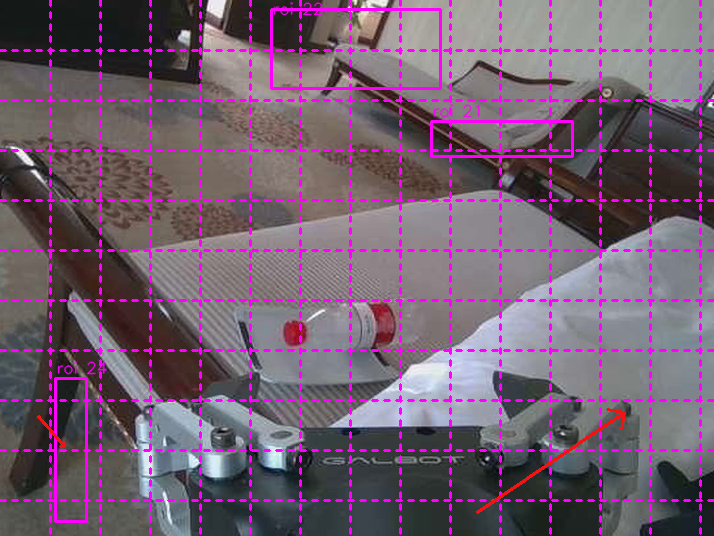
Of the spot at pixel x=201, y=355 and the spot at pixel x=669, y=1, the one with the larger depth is the spot at pixel x=669, y=1.
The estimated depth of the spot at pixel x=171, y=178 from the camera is 6.0 feet.
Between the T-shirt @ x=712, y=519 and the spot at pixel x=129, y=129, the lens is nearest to the T-shirt @ x=712, y=519.
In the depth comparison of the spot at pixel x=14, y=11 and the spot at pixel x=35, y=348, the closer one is the spot at pixel x=35, y=348.
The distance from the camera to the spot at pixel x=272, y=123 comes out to 9.0 feet.
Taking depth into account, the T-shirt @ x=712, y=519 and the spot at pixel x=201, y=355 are 1.3 feet apart.
